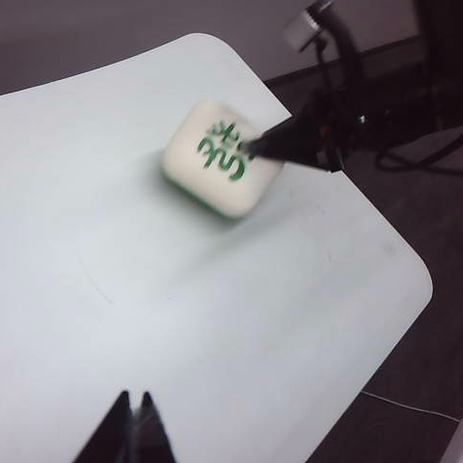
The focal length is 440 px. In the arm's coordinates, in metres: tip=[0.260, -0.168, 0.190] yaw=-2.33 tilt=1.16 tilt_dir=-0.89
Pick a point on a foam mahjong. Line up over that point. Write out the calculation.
Foam mahjong: at (221, 159)
Spot straight below the gripper: below the image
Offset right in the image ~ 0.098 m
Offset up in the image ~ 0.260 m
Image right, in the arm's axes = (cos(yaw), sin(yaw)) = (cos(-2.33), sin(-2.33)) = (-0.688, -0.725)
Image up, in the arm's axes = (-sin(yaw), cos(yaw)) = (0.725, -0.688)
Move = offset right * image right + offset up * image up = 0.098 * (-0.688, -0.725) + 0.260 * (0.725, -0.688) = (0.121, -0.250) m
Target = tip + move = (0.260, -0.168) + (0.121, -0.250) = (0.381, -0.418) m
Length of the move = sqrt(0.121**2 + (-0.250)**2) = 0.278 m
Lined up to begin with (within 0.02 m)? 0.278 >= 0.02, so no
